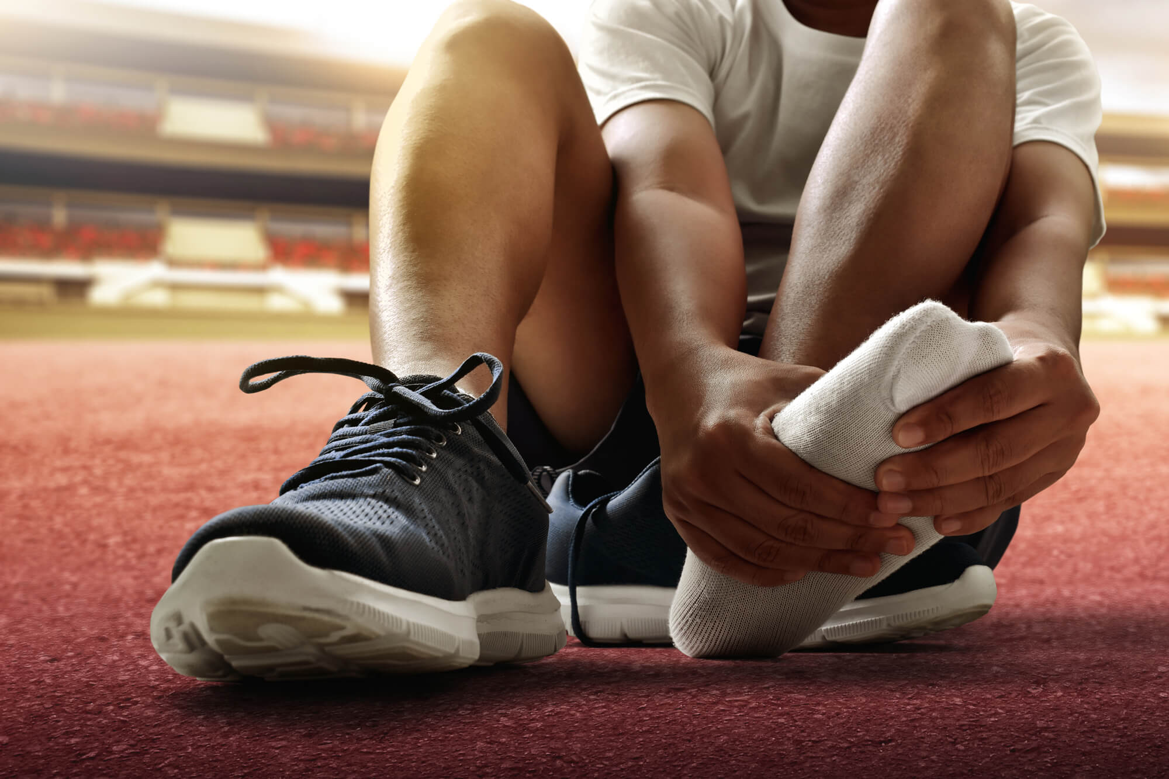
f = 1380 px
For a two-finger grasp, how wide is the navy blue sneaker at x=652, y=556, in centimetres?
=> 12.6 centimetres.
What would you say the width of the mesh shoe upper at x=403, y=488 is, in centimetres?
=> 11.8 centimetres.
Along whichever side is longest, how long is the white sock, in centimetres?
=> 22.5 centimetres.
